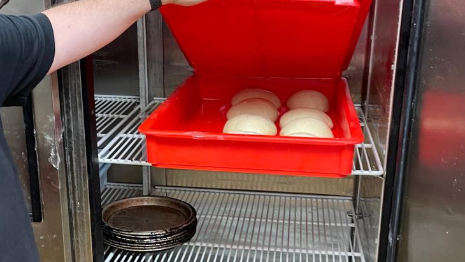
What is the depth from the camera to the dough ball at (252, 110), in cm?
146.3
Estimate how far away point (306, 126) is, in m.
1.332
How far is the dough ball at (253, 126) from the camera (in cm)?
135.9
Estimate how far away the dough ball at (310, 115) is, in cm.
141.6
